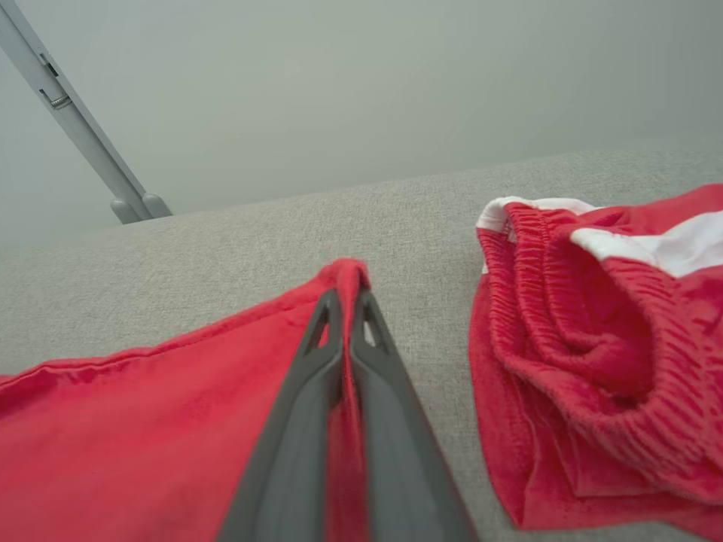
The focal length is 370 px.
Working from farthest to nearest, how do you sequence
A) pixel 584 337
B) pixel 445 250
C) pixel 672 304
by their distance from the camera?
1. pixel 445 250
2. pixel 584 337
3. pixel 672 304

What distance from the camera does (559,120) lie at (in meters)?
0.48

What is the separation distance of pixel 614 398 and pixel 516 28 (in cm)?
43.8

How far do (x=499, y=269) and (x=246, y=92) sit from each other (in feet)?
1.52

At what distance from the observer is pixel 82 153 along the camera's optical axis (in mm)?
572

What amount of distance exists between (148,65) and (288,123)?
203 millimetres

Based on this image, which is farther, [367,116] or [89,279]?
[367,116]

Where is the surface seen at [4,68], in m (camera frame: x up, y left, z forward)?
(0.293, 0.512, 0.472)

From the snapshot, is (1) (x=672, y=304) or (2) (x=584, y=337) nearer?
(1) (x=672, y=304)

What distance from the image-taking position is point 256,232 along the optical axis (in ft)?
0.90

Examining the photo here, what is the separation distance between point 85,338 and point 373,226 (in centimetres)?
20.0

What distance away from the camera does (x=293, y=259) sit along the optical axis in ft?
0.77

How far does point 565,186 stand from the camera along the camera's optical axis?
0.777 feet

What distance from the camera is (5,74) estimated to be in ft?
1.57

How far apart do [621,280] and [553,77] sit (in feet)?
1.40

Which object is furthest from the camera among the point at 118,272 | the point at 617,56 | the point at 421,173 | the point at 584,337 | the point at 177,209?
the point at 177,209

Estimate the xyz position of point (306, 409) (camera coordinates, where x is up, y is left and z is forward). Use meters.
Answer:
(-0.025, 0.010, 0.068)

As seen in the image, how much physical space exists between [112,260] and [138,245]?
0.078ft

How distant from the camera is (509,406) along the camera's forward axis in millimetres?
137

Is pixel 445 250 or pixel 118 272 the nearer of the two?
pixel 445 250

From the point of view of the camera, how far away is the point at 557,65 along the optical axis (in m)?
0.43

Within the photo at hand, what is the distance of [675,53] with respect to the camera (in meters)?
0.41

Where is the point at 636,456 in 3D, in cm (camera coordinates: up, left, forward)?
(-4.2, -6.3, 8.6)
